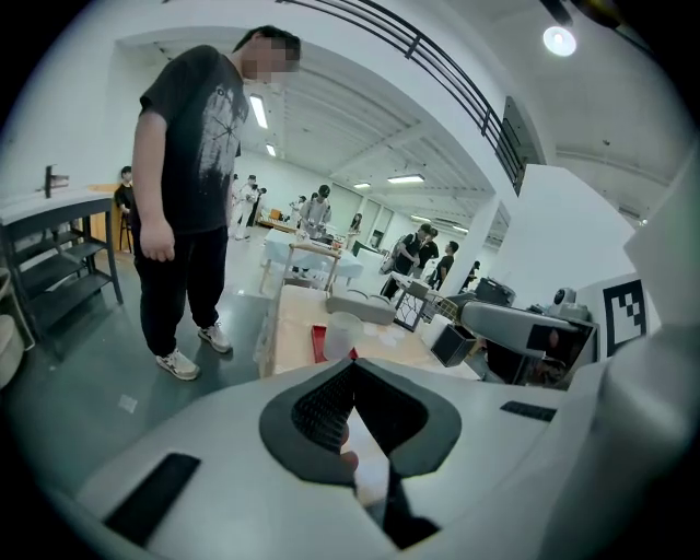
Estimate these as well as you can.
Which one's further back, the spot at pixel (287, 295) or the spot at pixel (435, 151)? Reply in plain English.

I'd go with the spot at pixel (435, 151).

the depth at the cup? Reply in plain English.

The depth is 317mm.

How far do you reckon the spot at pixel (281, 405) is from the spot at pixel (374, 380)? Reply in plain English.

Approximately 49mm.

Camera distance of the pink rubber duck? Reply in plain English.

I can't answer that: there isn't a pink rubber duck in the photo.

